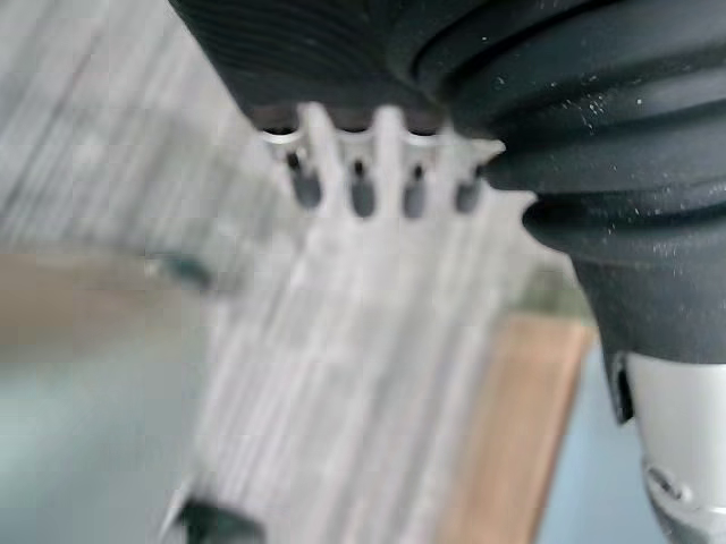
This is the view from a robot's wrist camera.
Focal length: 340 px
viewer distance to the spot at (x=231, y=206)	53 cm
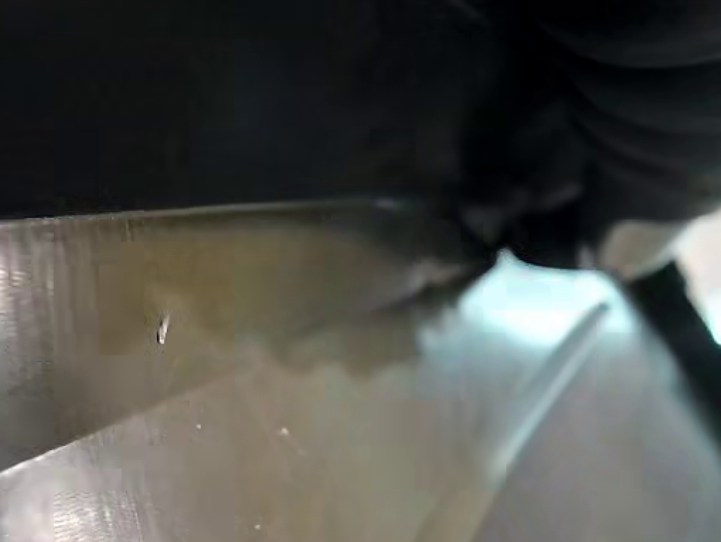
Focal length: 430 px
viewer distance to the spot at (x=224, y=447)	6 cm
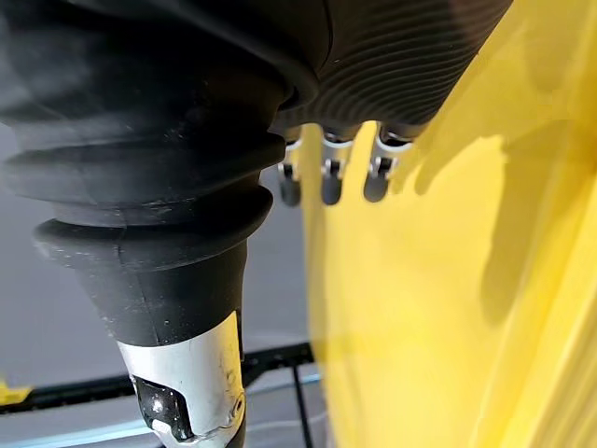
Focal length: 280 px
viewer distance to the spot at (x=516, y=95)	10 cm
